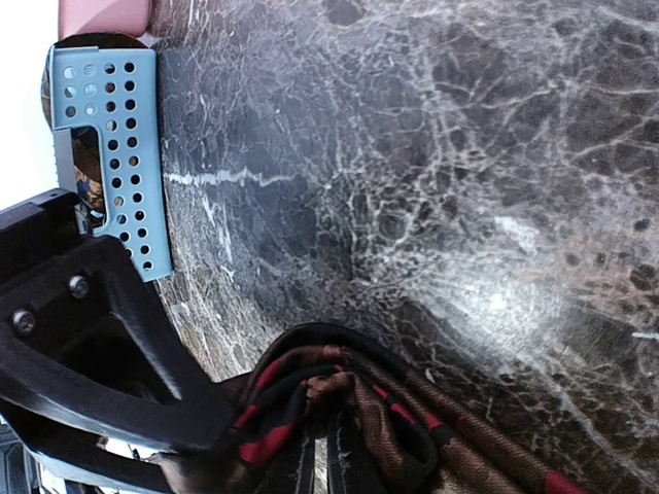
In the wrist view, the vertical jog that puts the tool tip in line with the fabric at (323, 373) is 2 cm up.
In the wrist view, the vertical jog that puts the tool tip in line with the grey-blue perforated basket at (101, 87) is 10 cm up.
The axial distance from the jaws to the grey-blue perforated basket at (101, 87) is 17 cm.
Compared with the fingertips, the grey-blue perforated basket at (101, 87) sits off to the side by 16 cm to the left.
